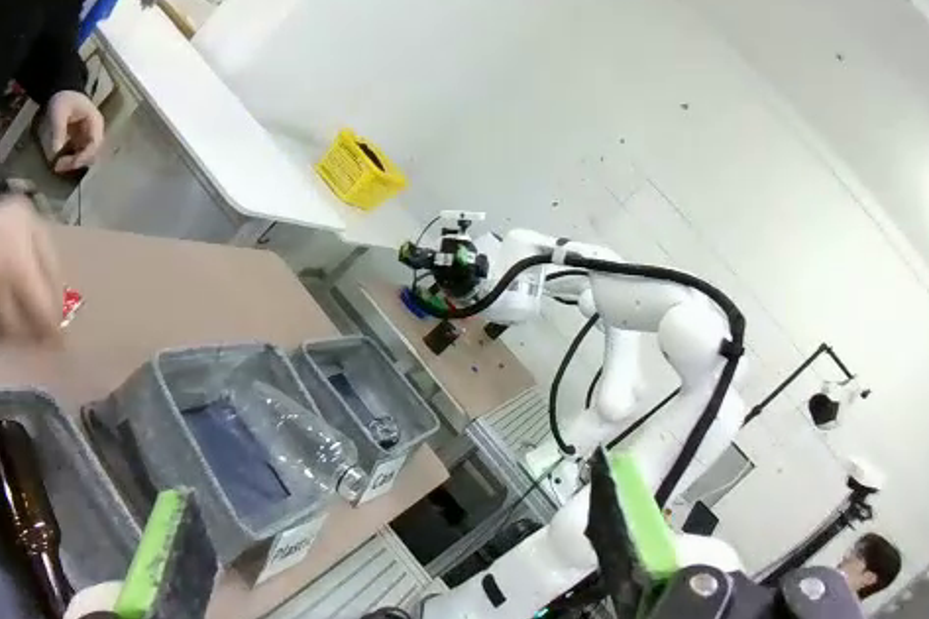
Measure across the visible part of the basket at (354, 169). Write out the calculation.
Actual size ≈ 29.4 cm
Opposite edges: (332, 146), (385, 199)
Apparent size = √((385 − 332)² + (199 − 146)²) = 75 px
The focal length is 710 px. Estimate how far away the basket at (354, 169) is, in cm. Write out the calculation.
Depth = focal length × actual size ÷ apparent size = 710 × 29.4 ÷ 75 = 278.3 cm
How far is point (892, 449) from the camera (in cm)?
290.9
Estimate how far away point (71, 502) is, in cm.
59.5
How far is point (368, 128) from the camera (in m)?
3.26
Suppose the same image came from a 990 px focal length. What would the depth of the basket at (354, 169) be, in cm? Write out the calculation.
Depth = focal length × actual size ÷ apparent size = 990 × 29.4 ÷ 75 = 388.1 cm
